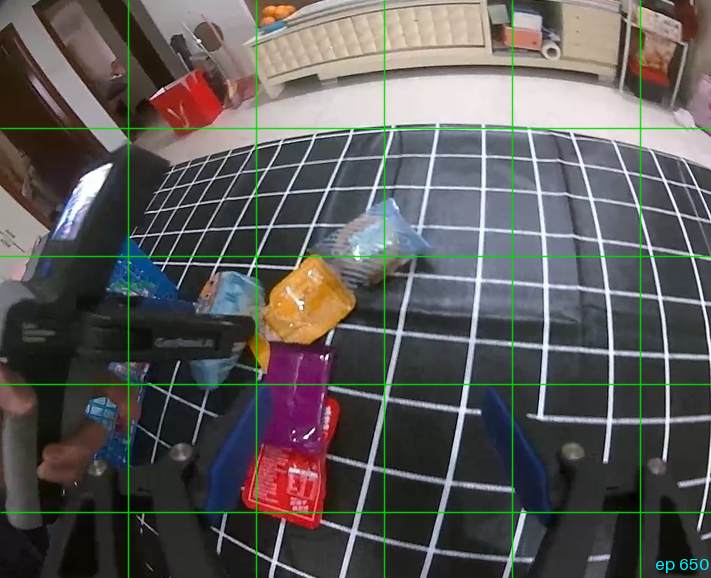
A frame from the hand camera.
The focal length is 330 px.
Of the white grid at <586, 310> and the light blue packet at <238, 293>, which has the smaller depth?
white grid
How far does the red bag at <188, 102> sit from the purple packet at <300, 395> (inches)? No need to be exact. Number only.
80
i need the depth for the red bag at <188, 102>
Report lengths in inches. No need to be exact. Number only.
61
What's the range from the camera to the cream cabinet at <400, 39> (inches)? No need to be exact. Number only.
44
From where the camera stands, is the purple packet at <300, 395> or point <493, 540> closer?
point <493, 540>
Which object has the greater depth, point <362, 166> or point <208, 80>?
point <208, 80>
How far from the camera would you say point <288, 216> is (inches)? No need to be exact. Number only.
13
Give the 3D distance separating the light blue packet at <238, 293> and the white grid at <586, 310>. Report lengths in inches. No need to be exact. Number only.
10
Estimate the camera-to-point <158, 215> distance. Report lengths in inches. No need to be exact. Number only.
17
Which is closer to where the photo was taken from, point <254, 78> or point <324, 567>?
point <324, 567>
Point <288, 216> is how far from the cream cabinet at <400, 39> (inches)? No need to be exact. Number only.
52
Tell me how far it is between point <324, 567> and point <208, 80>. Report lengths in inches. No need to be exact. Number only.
89
